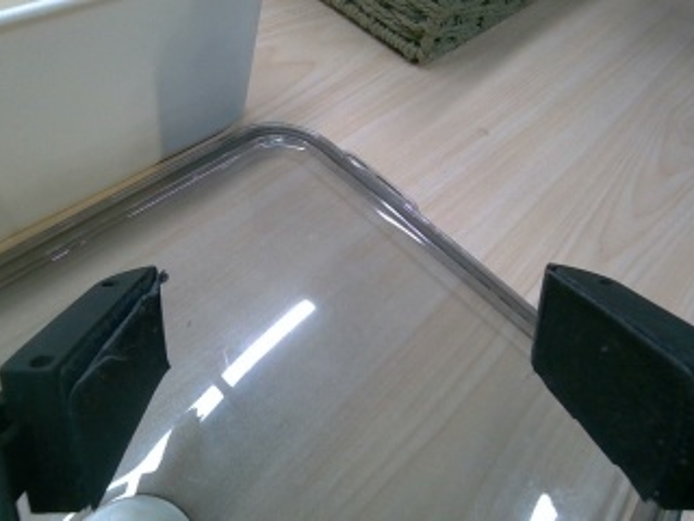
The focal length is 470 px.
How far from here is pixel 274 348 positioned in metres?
0.153

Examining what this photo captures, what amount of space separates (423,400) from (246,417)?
5.8 cm

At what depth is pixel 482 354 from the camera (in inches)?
6.72

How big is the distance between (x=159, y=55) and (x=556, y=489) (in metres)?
0.181

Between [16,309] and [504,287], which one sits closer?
[16,309]

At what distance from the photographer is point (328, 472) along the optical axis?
0.136m

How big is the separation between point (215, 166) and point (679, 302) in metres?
0.202

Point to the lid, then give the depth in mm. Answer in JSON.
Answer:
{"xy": [311, 270], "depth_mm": 172}

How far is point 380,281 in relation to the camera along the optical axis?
0.178 meters

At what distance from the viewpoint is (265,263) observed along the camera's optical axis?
6.66 inches

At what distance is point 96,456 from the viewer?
2.57 inches

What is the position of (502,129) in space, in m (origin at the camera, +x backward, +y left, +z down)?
(-0.248, -0.079, -0.067)

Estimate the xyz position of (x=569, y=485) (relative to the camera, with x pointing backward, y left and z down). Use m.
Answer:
(-0.152, -0.069, 0.070)

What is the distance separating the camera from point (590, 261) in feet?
0.692

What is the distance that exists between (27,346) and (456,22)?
0.260 meters

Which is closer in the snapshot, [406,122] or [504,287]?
[504,287]

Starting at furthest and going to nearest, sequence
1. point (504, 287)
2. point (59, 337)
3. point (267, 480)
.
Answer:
1. point (504, 287)
2. point (267, 480)
3. point (59, 337)

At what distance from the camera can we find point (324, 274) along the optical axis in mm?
173
